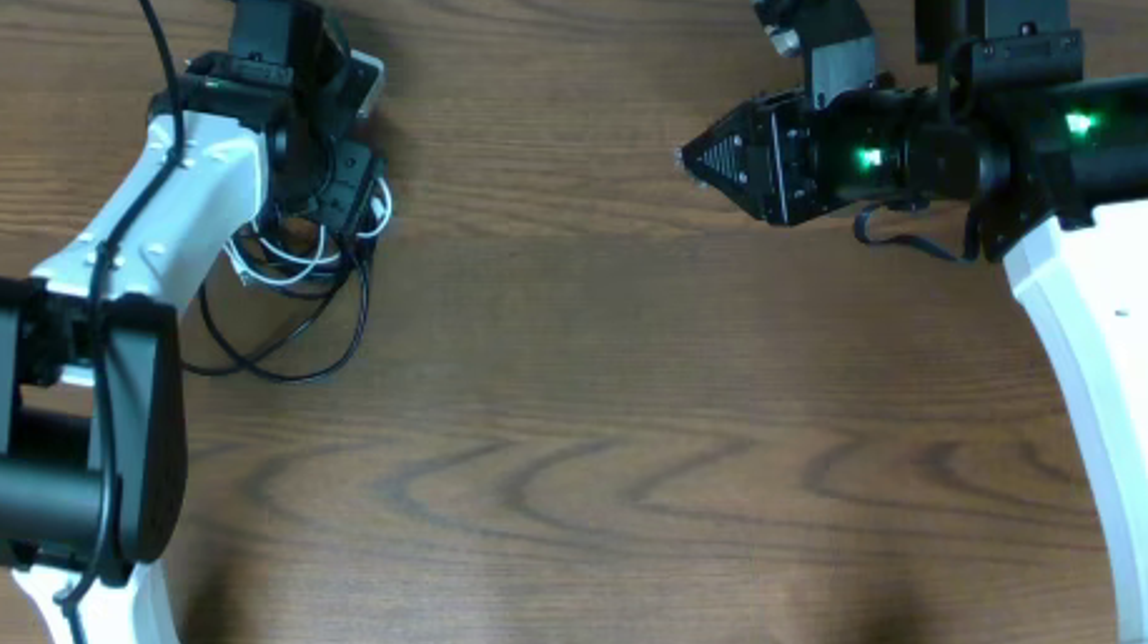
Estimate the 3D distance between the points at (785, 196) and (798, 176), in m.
0.014
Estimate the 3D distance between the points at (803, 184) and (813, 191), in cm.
0.9
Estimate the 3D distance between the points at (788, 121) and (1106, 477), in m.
0.236
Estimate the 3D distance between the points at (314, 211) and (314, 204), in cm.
0.6
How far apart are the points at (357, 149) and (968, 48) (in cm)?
44.0
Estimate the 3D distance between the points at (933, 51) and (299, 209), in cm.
45.6
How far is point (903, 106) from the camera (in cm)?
56.6
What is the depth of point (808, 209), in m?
0.612
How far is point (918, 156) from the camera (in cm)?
55.4
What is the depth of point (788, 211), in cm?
60.3
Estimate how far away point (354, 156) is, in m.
0.838
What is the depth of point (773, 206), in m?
0.606
